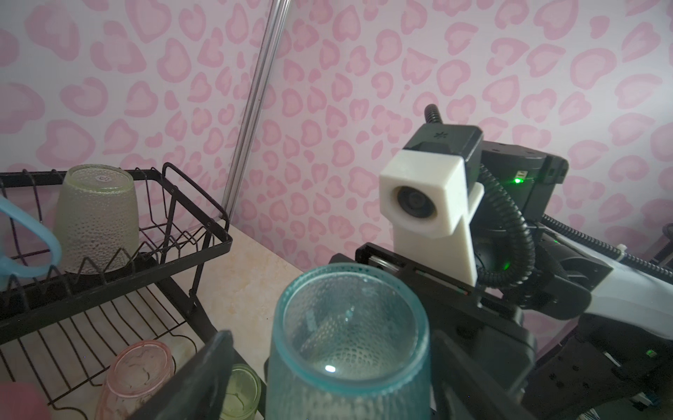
the dish rack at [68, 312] lateral side relative to the gripper = left
tool tip to the dish rack along axis = 8 centimetres
